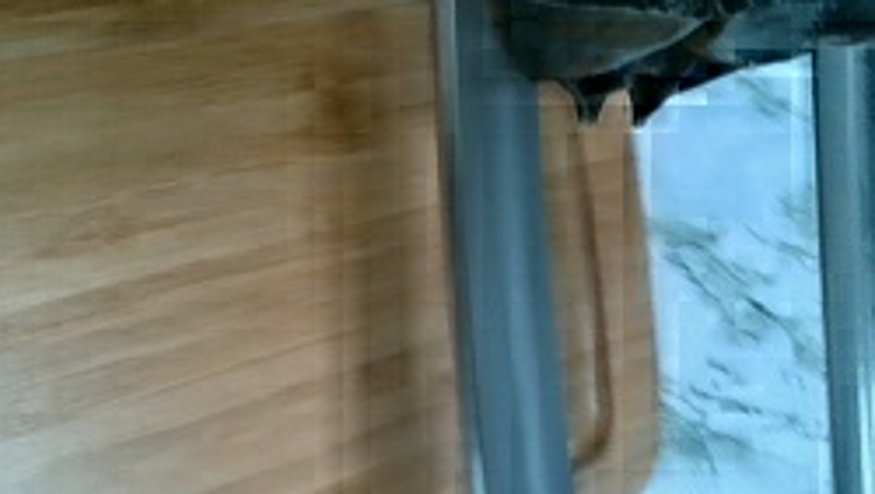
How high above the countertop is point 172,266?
Approximately 1.9cm
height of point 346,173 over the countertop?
Approximately 2.0cm
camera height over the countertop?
Approximately 22.4cm
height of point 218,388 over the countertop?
Approximately 1.9cm
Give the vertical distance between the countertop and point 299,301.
Approximately 1.9cm
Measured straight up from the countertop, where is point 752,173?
Approximately 0.0cm
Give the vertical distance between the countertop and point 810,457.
Approximately 0.0cm
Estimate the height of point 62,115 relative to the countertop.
Approximately 2.0cm
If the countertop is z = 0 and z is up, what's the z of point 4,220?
Approximately 1.9cm
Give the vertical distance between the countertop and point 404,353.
Approximately 1.9cm
